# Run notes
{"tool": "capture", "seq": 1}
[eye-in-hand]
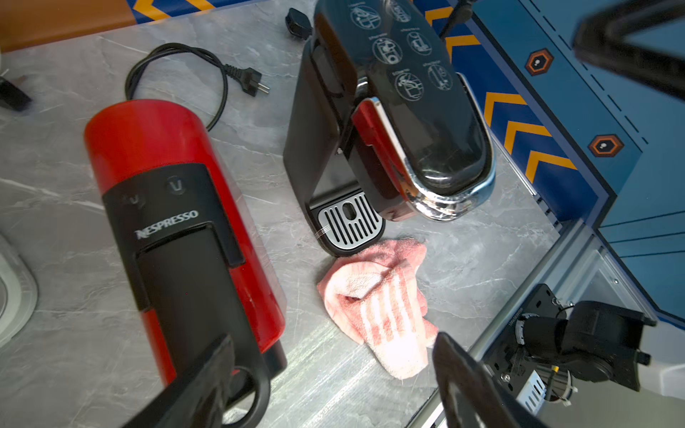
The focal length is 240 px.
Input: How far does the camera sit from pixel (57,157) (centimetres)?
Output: 31 centimetres
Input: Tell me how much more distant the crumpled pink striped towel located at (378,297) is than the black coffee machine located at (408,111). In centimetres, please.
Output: 16 centimetres
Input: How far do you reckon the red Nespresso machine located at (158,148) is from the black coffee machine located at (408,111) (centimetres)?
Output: 17 centimetres
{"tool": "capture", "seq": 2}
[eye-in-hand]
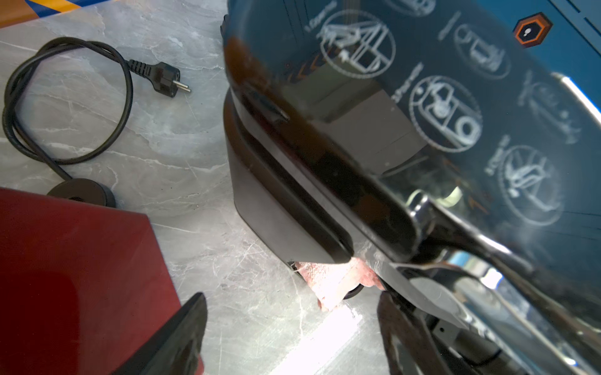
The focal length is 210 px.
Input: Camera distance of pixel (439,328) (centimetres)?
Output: 18 centimetres
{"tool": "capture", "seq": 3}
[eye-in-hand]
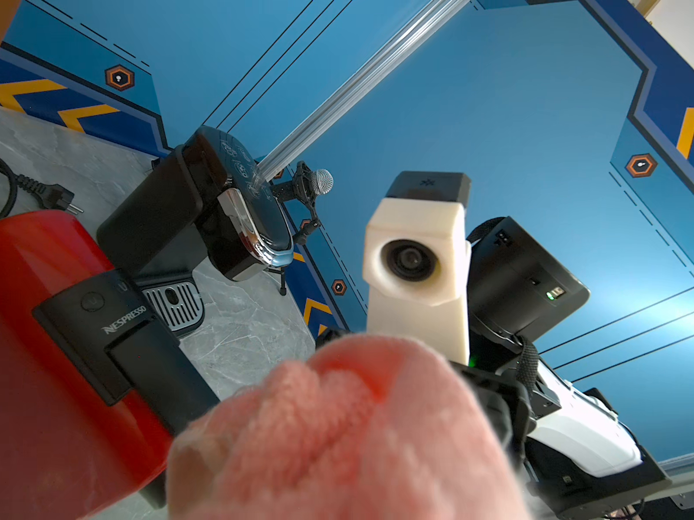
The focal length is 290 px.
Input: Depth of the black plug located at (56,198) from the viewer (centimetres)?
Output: 35 centimetres
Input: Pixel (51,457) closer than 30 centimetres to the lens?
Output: yes
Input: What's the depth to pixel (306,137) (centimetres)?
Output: 84 centimetres
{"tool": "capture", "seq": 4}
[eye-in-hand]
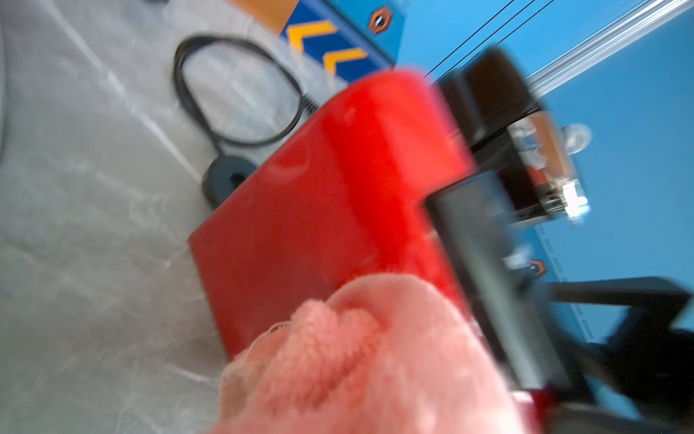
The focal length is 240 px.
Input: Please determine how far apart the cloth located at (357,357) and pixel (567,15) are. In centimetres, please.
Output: 77 centimetres
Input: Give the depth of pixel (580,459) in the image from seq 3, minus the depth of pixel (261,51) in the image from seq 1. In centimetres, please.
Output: -18 centimetres
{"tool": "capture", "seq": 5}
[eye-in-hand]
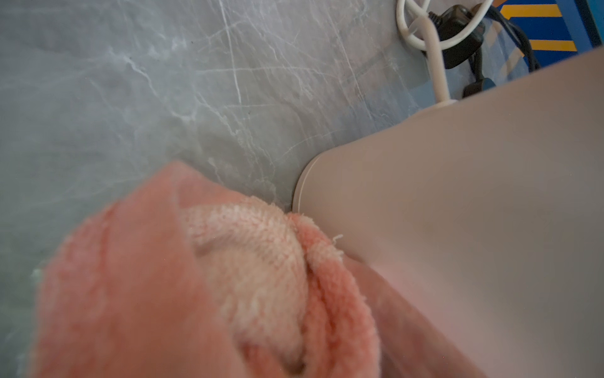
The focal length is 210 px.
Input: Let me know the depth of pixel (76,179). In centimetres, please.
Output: 9 centimetres
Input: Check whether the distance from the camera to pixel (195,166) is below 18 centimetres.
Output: yes
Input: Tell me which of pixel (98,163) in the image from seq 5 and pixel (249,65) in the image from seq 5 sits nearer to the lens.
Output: pixel (98,163) in the image from seq 5
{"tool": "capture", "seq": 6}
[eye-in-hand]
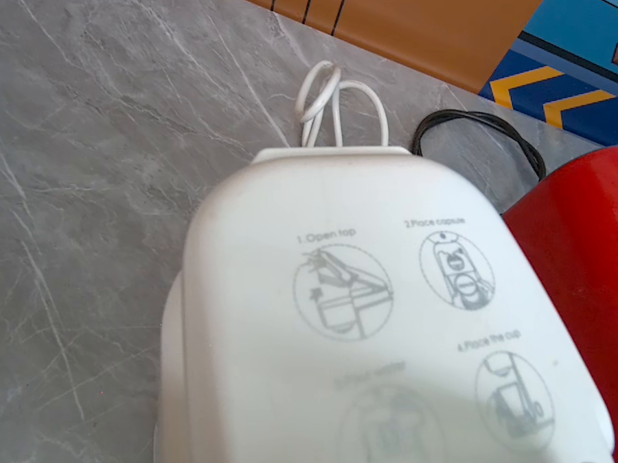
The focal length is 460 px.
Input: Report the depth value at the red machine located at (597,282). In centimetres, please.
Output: 22 centimetres
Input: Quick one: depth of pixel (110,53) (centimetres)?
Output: 43 centimetres
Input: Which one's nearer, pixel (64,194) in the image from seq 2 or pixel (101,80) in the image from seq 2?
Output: pixel (64,194) in the image from seq 2
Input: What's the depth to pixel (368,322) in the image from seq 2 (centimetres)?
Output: 27 centimetres
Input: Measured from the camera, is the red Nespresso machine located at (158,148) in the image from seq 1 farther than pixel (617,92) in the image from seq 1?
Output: no
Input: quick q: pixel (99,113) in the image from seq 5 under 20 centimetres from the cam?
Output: yes
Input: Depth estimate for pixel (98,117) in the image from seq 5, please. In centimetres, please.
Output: 9 centimetres
